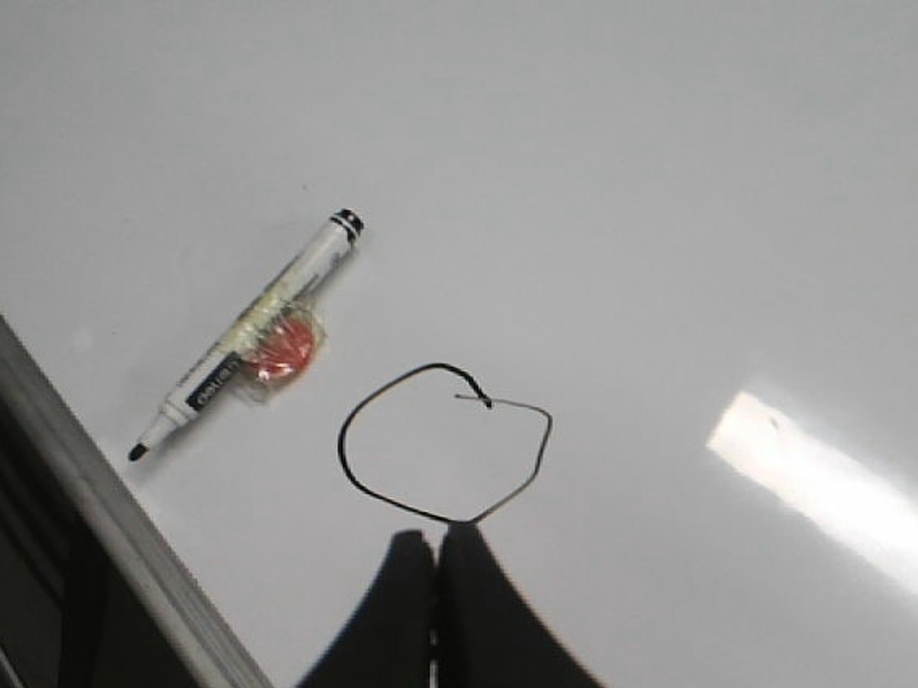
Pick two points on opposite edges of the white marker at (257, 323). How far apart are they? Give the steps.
Physical size: about 14.2 cm
Endpoints: (130, 459), (358, 217)
Apparent size = sqrt((358 - 130)^2 + (459 - 217)^2) = 332 px
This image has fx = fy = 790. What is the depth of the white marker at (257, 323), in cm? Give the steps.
Depth = focal length * physical size / apparent size = 790 * 14.2 / 332 = 33.8 cm
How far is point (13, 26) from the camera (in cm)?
47.4
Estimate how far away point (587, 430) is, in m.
0.310
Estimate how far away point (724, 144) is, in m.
0.357
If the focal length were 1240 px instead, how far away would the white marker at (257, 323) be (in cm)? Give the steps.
Depth = focal length * physical size / apparent size = 1240 * 14.2 / 332 = 53.0 cm
